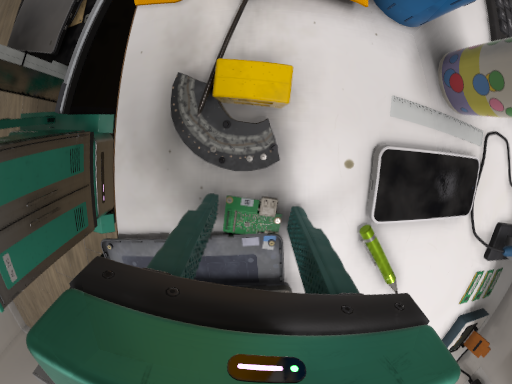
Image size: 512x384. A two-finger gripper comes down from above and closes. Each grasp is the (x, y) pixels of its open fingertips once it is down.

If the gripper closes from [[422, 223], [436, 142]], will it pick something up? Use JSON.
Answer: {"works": true}

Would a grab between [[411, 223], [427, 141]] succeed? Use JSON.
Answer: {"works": true}

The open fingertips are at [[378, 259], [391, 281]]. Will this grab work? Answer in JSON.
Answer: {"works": false, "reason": "too_narrow"}

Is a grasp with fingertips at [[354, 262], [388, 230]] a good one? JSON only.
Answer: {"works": true}

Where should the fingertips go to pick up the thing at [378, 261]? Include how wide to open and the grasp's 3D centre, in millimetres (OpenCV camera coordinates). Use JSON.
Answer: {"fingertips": [[366, 273], [394, 253]], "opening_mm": 38, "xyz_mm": [137, 79, 223]}

